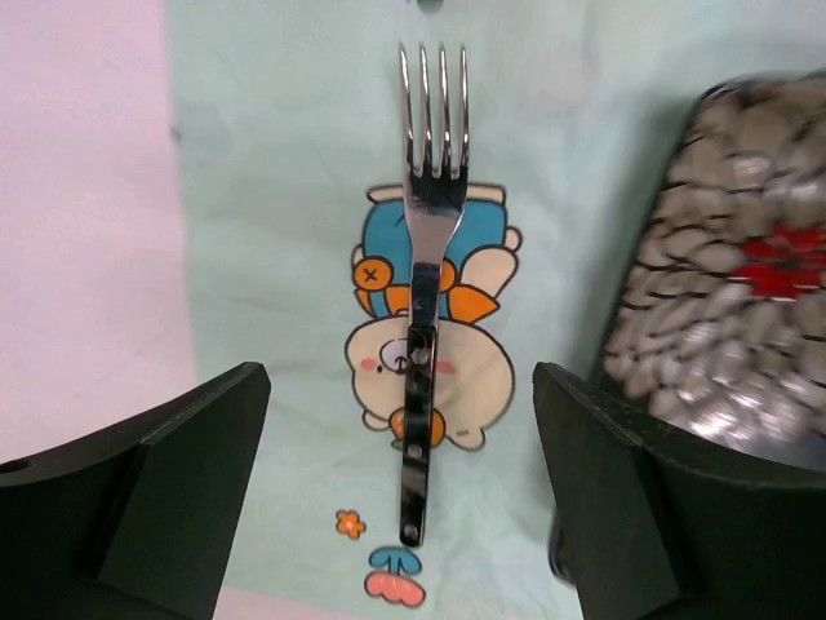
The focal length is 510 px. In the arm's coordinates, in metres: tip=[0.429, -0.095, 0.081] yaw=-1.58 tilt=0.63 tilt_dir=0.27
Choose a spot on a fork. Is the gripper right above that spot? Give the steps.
Fork: pixel (434, 186)
Spot straight below the gripper: (429, 320)
Offset right in the image ≈ 0.002 m
Offset up in the image ≈ 0.052 m
Image right, in the arm's axes = (cos(yaw), sin(yaw)) = (cos(-1.58), sin(-1.58)) = (-0.009, -1.000)
Image up, in the arm's axes = (-sin(yaw), cos(yaw)) = (1.000, -0.009)
Move = offset right * image right + offset up * image up = 0.002 * (-0.009, -1.000) + 0.052 * (1.000, -0.009) = (0.052, -0.002) m
New position = tip + move = (0.429, -0.095) + (0.052, -0.002) = (0.481, -0.097) m
Distance to move = sqrt(0.052^2 + (-0.002)^2) = 0.052 m
Lined up (within 0.02 m)? 0.052 >= 0.02, so no
